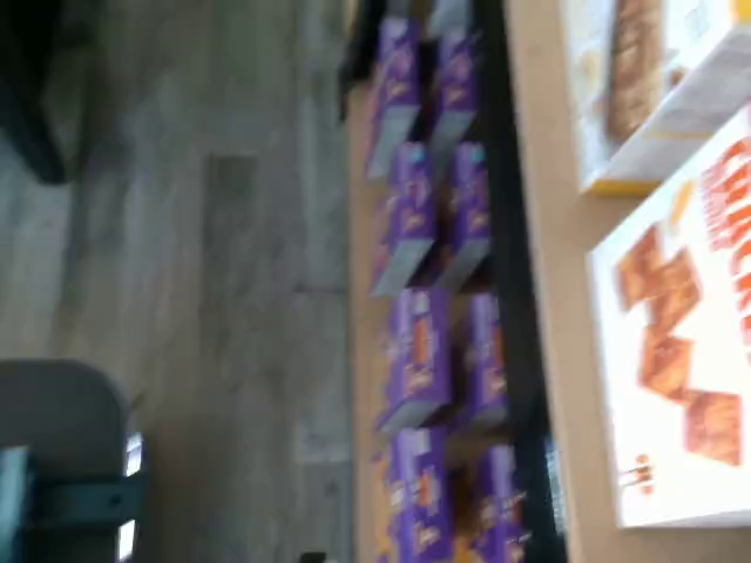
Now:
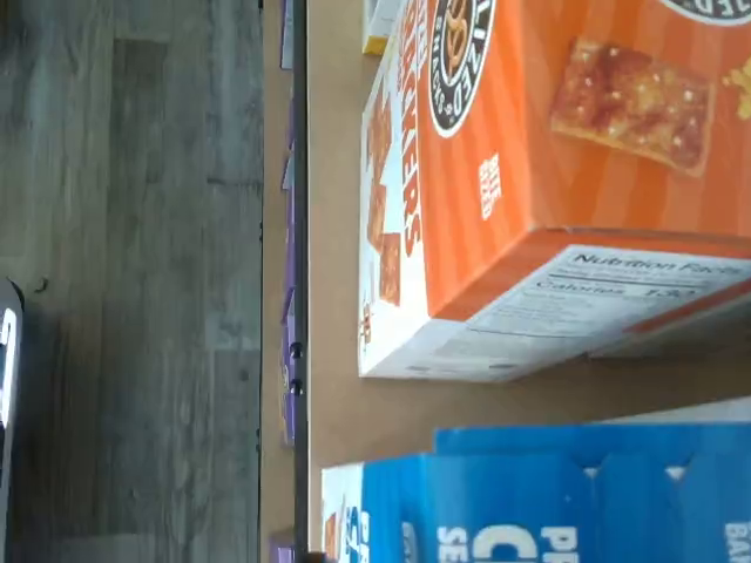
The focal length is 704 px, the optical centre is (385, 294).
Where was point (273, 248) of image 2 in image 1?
[364, 357]
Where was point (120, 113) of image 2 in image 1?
[210, 228]
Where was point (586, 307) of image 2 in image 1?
out of view
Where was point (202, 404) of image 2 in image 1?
[294, 520]
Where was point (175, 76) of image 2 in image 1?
[261, 192]
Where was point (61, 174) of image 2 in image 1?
[155, 288]
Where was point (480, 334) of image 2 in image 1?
out of view
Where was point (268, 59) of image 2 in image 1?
[352, 174]
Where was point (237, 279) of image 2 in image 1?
[325, 389]
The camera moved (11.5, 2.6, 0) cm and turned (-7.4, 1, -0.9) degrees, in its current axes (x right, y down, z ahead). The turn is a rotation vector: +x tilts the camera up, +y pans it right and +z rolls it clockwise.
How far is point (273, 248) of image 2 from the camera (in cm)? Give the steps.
Same point in image 1: (364, 357)
Lens distortion: small
With the camera's turn undone = (364, 357) rotated by (7.4, -1, 0.9) degrees = (351, 265)
Shift in x = 351 - 273 = 78 px
Pixels from centre = 351 - 385 = -34 px
Depth = (focal length × move right - pixels from centre × move ahead) / shift = (704 × 11.5 - (-34) × 0) / 78 = (8096 - 0) / 78 = 8096 / 78 = 103.8 cm
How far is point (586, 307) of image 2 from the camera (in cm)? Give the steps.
Same point in image 1: out of view, so can't triangulate
Estimated depth ≈ 19.6 cm
